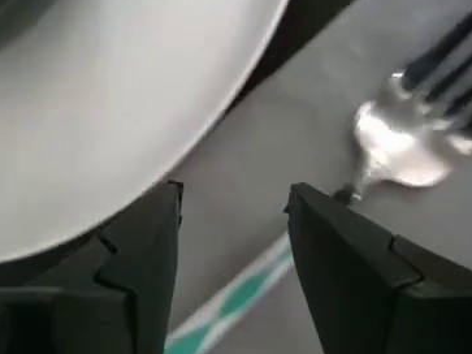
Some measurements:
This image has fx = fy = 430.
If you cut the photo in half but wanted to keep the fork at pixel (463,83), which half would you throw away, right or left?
left

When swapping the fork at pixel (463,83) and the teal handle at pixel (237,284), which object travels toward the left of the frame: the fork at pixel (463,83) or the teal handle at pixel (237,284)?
the fork

